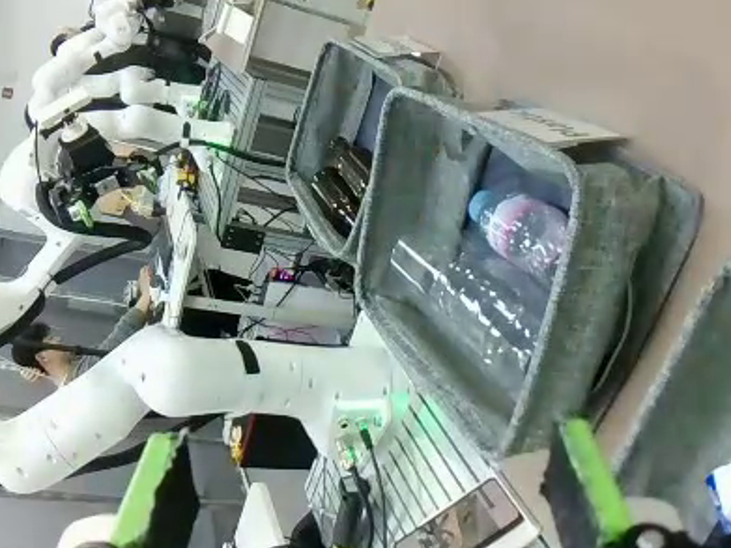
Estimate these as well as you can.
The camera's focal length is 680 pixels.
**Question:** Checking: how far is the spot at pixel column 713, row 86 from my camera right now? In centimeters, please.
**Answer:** approximately 41.1 cm

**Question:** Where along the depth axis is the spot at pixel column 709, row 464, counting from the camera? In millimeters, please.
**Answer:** approximately 362 mm

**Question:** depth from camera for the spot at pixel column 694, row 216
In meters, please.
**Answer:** approximately 0.411 m

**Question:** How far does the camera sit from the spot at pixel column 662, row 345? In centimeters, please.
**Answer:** approximately 43.2 cm

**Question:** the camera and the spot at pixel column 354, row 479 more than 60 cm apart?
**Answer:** yes

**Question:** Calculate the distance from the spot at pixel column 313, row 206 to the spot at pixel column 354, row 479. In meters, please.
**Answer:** approximately 0.430 m

